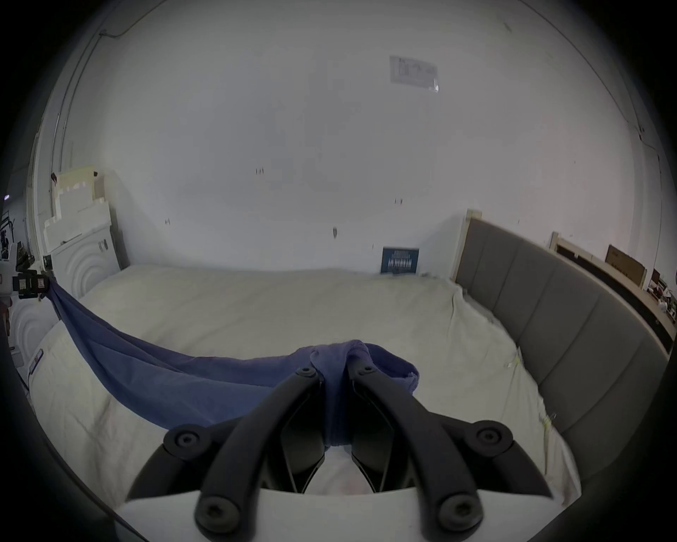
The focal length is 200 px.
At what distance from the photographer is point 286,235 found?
0.891 metres

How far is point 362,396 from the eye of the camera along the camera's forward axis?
72mm

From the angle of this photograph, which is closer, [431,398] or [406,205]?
[431,398]

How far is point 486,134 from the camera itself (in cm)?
63.9

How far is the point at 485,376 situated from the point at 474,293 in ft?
1.312

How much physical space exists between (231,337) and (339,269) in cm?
57.5

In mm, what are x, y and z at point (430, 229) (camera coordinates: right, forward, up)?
(426, 860, 197)

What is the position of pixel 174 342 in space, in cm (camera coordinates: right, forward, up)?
(-47.6, 42.5, -20.6)

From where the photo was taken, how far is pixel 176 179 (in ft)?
2.519

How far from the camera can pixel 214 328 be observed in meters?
0.511

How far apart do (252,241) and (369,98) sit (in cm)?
83.9

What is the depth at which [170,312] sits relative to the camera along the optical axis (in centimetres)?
54.1

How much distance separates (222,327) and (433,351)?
59.3cm

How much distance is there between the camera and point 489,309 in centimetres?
55.5

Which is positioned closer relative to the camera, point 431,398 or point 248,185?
point 431,398

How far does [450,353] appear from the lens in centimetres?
43.5

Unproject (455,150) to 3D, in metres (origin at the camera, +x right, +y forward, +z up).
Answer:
(0.523, 0.698, 0.546)

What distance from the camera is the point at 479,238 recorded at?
2.162 ft

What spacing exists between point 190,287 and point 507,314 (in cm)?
118.7

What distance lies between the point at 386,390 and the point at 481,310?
682mm
